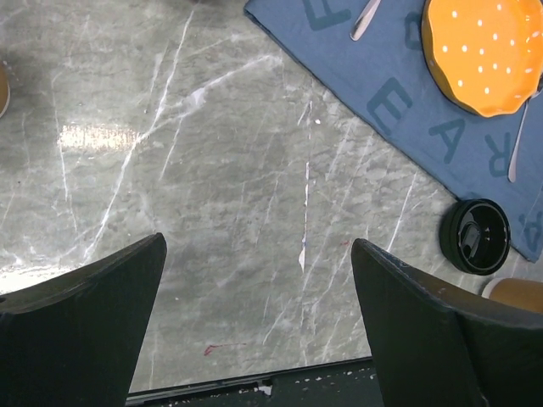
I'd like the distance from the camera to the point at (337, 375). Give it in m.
0.359 m
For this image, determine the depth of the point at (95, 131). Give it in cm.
26.8 cm
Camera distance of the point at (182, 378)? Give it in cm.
30.2 cm
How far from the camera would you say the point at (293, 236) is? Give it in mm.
335 mm
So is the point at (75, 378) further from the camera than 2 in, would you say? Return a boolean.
true
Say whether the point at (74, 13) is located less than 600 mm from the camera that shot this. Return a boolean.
true
